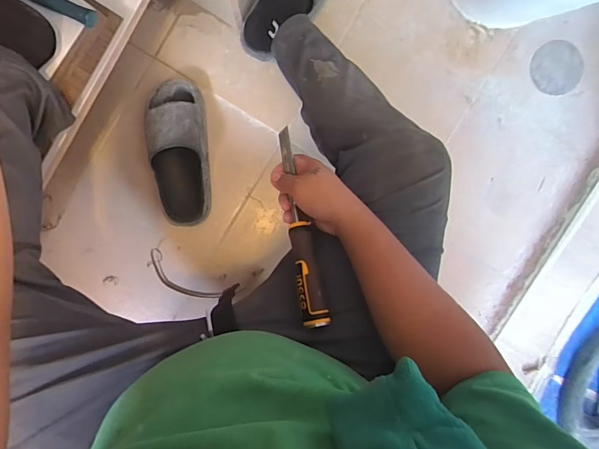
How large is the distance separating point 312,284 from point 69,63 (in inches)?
20.10

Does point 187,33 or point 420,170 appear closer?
point 420,170

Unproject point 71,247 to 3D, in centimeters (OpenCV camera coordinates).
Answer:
(-46.9, 4.7, 78.3)

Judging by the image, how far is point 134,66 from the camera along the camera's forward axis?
2.500ft

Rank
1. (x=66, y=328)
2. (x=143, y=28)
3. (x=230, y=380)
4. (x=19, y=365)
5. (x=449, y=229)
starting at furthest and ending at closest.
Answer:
(x=449, y=229), (x=143, y=28), (x=66, y=328), (x=19, y=365), (x=230, y=380)

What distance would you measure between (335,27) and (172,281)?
624 millimetres

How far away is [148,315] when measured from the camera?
2.586ft

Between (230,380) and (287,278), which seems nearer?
(230,380)

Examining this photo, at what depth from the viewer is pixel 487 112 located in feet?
2.678

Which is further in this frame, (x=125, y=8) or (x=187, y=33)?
(x=187, y=33)

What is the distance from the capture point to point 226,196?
2.603 ft

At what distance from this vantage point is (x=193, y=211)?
0.743 m

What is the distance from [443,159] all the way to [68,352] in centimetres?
51.4

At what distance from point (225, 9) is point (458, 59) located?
0.479 metres

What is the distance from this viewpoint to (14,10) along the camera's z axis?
52.8 cm

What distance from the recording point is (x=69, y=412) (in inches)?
17.00

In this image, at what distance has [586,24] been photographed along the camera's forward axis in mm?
732

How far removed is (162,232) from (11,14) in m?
0.421

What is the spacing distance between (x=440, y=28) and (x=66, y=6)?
68.4cm

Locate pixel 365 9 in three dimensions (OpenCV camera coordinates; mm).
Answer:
(136, -445, 787)

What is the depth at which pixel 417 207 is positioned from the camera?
1.549 ft

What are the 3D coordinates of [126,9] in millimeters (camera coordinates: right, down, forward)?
(-282, -350, 620)

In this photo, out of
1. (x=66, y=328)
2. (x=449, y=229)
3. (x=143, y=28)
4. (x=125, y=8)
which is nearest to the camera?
(x=66, y=328)
